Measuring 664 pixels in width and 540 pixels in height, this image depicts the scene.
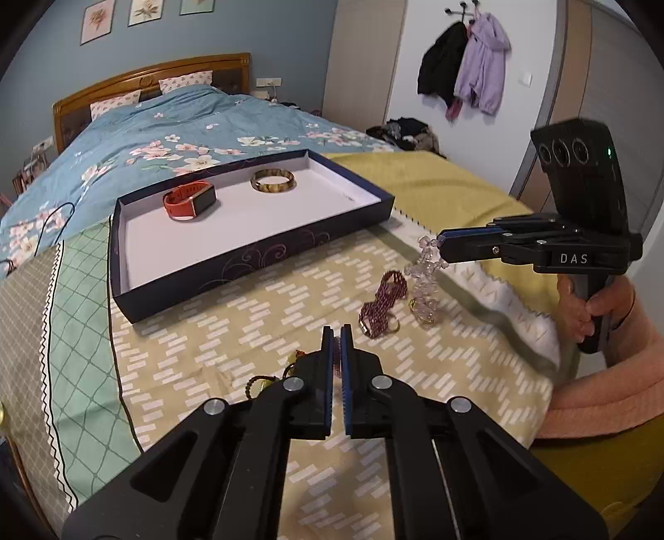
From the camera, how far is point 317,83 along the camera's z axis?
218.8cm

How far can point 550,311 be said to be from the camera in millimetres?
217

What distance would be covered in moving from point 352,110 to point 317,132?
60.81 inches

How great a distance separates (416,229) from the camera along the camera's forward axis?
0.989 ft

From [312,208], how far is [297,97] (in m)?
2.558

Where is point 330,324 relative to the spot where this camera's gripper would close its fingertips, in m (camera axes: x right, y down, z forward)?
(-0.003, 0.008, 0.057)

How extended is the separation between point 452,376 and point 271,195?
0.947 ft

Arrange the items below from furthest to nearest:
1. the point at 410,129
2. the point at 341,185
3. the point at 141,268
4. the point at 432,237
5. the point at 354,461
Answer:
the point at 410,129 > the point at 341,185 > the point at 432,237 > the point at 141,268 > the point at 354,461

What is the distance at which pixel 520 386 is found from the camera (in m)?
0.154

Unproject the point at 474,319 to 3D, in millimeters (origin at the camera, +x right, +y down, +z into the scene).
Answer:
(127, 47, 205)

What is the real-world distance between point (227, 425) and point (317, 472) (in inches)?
3.28

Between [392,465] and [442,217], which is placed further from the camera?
[442,217]

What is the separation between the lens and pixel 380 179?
40.2 cm

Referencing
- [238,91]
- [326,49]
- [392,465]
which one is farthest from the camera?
[326,49]

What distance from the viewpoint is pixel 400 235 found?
0.943 feet

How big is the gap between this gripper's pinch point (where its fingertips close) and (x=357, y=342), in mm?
54

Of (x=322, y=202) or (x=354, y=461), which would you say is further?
(x=322, y=202)

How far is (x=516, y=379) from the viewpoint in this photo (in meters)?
0.158

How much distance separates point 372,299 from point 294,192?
0.638 feet

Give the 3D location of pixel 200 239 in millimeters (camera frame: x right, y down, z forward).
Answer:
(-138, -29, 235)

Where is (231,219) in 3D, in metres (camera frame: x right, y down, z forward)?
(-0.116, -0.054, 0.267)

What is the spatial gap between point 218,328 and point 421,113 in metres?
2.023

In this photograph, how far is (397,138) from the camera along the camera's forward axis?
1.575 m

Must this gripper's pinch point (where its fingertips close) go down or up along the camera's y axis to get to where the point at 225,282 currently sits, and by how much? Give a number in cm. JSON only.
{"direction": "up", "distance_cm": 2.3}

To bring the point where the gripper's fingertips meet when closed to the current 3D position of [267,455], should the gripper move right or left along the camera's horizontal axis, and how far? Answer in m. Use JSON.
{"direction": "left", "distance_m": 0.017}

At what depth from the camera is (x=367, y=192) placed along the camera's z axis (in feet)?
1.051

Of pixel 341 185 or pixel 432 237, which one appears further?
pixel 341 185
